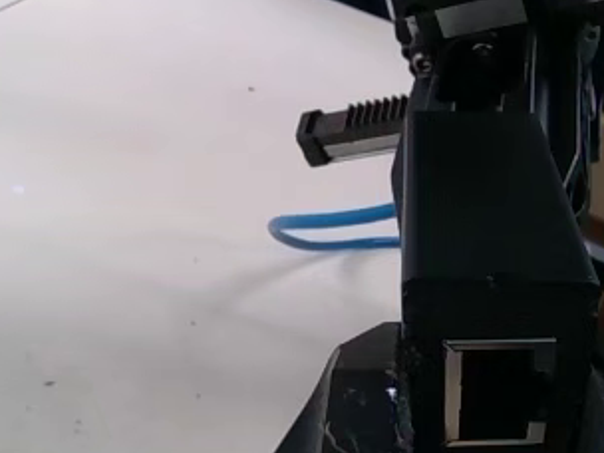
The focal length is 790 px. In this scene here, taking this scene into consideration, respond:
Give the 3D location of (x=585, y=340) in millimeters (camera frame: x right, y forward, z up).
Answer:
(29, 77, -12)

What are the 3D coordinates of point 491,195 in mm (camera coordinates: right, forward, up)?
(24, 97, 4)

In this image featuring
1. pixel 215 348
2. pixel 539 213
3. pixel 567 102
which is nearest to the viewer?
pixel 539 213

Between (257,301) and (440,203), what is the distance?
0.832ft

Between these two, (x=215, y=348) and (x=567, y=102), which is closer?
(x=567, y=102)

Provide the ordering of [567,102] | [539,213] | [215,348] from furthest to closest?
[215,348], [567,102], [539,213]

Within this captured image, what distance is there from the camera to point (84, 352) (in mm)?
293

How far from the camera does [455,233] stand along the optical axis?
3.44 inches

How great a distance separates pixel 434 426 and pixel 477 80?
10.3 centimetres

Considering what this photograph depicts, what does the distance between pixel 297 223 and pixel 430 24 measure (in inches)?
9.33

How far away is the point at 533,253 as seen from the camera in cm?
8.1

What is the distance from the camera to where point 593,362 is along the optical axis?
0.259ft

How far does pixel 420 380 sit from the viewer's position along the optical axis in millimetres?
82

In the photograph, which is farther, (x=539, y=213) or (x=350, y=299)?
(x=350, y=299)

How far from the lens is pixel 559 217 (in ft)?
0.293

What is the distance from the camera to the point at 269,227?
15.55 inches

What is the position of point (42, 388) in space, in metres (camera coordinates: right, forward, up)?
(-0.087, 0.275, -0.055)

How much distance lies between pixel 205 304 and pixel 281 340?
1.39 inches

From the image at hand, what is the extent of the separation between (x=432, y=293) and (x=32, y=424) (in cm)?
21.5

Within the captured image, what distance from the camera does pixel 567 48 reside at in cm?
16.0

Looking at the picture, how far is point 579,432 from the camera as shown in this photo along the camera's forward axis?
0.265 ft

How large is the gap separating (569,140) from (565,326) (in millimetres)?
89
